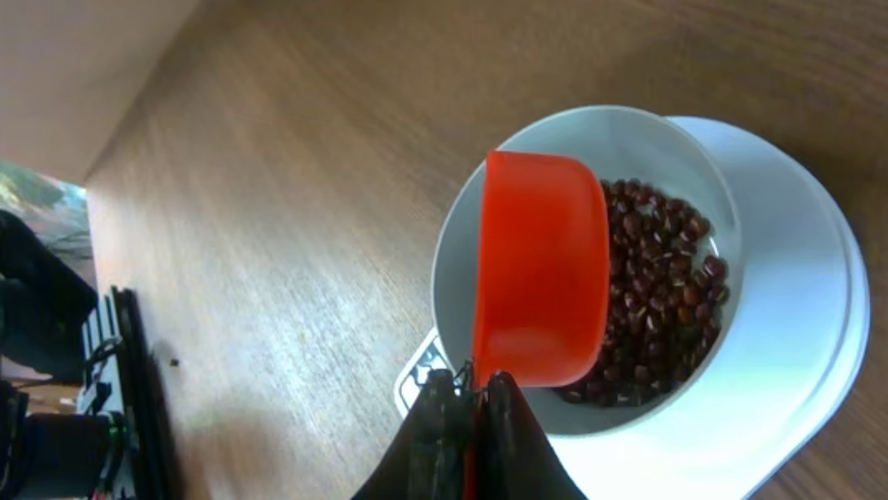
> Direction check: does moving the scale @ 704,449 to the orange scoop @ 545,251 mean going left or right in the image?
(A) right
(B) left
B
> Is the width of the orange scoop @ 545,251 under 40 millimetres?
(A) No
(B) Yes
B
> does moving the orange scoop @ 545,251 to the scale @ 704,449 mean bringing it closer to the camera or farther from the camera?
(A) farther
(B) closer
A
> What camera-frame translation would place the orange scoop @ 545,251 exactly where the bowl @ 629,143 is (left/right, up/down, forward/back)?
(A) left: 46 millimetres, up: 32 millimetres, forward: 104 millimetres
(B) right: 46 millimetres, up: 32 millimetres, forward: 104 millimetres
(C) right: 46 millimetres, down: 32 millimetres, forward: 104 millimetres
(D) left: 46 millimetres, down: 32 millimetres, forward: 104 millimetres
B
> Image question: is the scale @ 704,449 up or down from the orange scoop @ 545,251?
(A) up
(B) down
B
